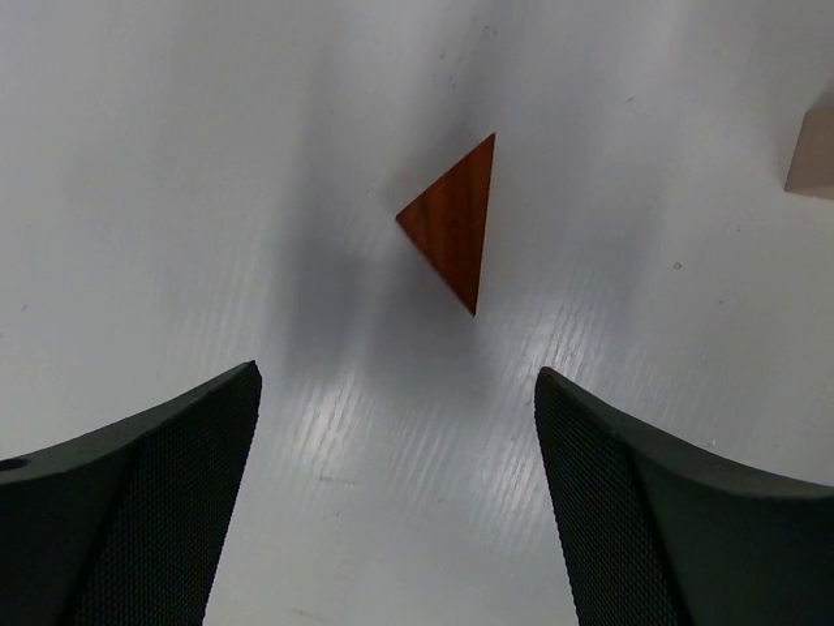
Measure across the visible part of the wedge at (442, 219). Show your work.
Real span ≈ 2.9 cm
Edge pixels: (396, 215), (484, 224)
Span in the image = √((484 - 396)² + (224 - 215)²) = 88 px
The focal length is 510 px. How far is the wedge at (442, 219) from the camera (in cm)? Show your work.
Depth = focal length × real span / span in the image = 510 × 2.9 / 88 = 16.8 cm
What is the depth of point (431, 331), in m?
0.200
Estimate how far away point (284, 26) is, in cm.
18.2
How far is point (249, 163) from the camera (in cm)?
19.0
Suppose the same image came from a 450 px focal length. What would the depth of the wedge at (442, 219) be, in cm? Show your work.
Depth = focal length × real span / span in the image = 450 × 2.9 / 88 = 14.8 cm
